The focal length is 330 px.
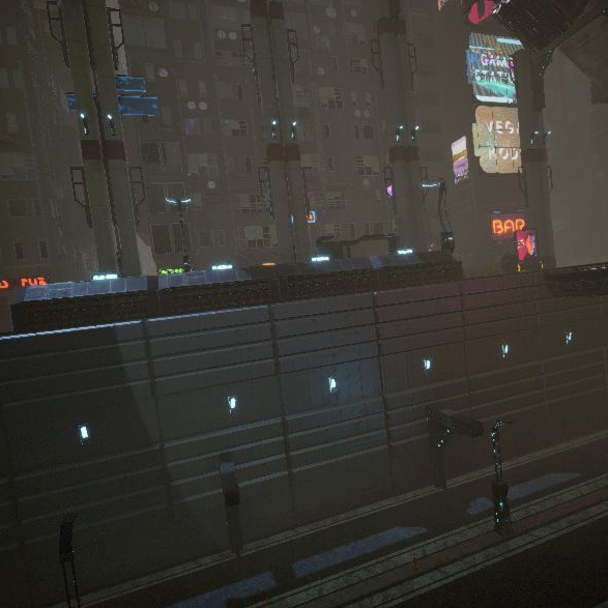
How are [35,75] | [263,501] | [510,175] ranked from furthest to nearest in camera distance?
[510,175] > [35,75] > [263,501]

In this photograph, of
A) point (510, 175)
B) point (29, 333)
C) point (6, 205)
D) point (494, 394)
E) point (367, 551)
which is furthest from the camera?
point (510, 175)

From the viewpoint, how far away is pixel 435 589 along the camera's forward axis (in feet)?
42.6

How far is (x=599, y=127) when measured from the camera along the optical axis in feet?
157

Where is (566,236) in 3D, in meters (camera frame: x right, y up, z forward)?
(42.88, 10.95, 55.75)

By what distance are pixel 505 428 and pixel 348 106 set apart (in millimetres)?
29265

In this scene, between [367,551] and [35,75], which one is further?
[35,75]

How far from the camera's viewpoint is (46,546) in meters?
13.8

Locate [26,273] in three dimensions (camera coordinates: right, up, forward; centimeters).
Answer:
(-1983, 212, 2322)

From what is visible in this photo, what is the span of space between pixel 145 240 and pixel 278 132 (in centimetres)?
1712

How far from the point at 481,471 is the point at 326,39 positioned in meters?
36.3

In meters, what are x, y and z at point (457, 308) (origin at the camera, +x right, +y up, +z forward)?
(9.36, -0.28, 20.55)

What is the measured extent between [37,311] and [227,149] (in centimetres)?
1922

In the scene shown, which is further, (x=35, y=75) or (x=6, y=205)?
(x=35, y=75)

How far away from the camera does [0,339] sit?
13513 mm

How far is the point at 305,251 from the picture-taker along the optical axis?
22223 millimetres

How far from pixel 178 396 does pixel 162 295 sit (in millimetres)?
4936

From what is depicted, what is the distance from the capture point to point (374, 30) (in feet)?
102

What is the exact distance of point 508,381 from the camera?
2169 cm

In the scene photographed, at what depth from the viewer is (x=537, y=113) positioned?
28663 mm

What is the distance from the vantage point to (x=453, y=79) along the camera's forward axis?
35042 millimetres

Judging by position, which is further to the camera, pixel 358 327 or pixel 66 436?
pixel 358 327

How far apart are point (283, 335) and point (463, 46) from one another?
3595 centimetres
